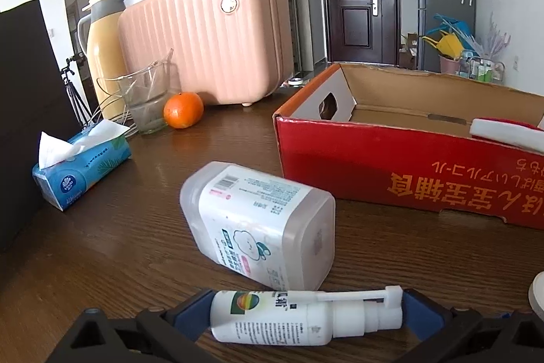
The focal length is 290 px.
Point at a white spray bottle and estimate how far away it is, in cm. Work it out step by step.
Pixel: (294, 317)
Endpoints: (305, 290), (307, 346)
Size in pixels = √((307 - 305)² + (346 - 290)²) = 56 px
Actual size ≈ 2.7 cm
Distance = focal length · actual size / size in pixels = 290 · 2.7 / 56 = 14.0 cm
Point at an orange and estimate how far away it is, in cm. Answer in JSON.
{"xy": [183, 110], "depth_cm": 38.2}
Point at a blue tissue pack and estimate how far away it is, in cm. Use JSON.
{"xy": [79, 173], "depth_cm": 27.4}
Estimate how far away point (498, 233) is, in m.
0.196
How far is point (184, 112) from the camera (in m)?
0.384
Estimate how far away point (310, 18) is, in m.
3.191
